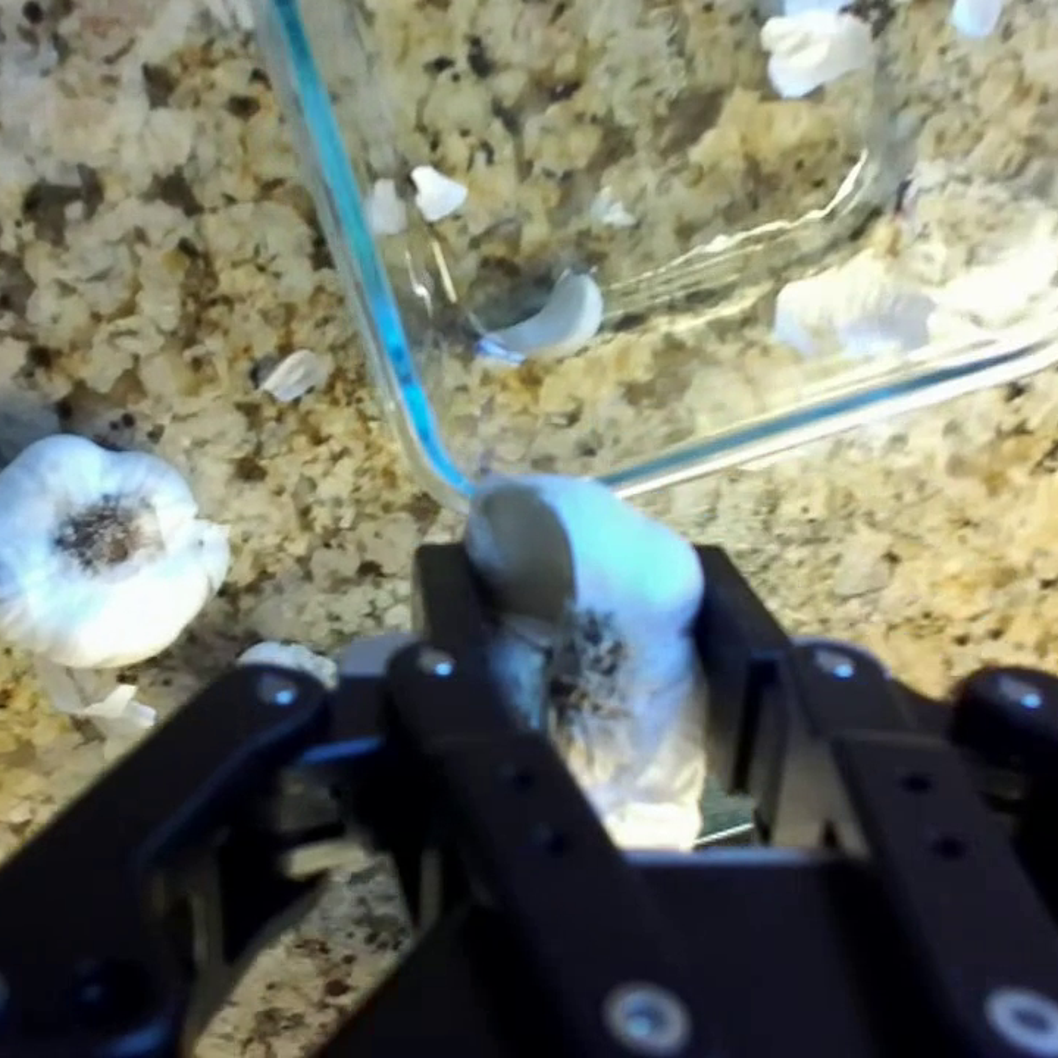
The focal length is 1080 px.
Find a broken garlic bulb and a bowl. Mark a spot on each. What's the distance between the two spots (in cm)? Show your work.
Broken garlic bulb: at (97, 560), depth ~ 26.7 cm
Bowl: at (723, 222), depth ~ 28.1 cm
Gap in the image plane ~ 18.2 cm
Depth gap = 28.1 - 26.7 = 1.4 cm
Straight-line distance = sqrt(gap in the image plane**2 + depth gap**2) = sqrt(18.2**2 + 1.4**2) = 18.3 cm
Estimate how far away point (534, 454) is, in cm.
30.5
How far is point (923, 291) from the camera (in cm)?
29.1
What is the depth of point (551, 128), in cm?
26.9
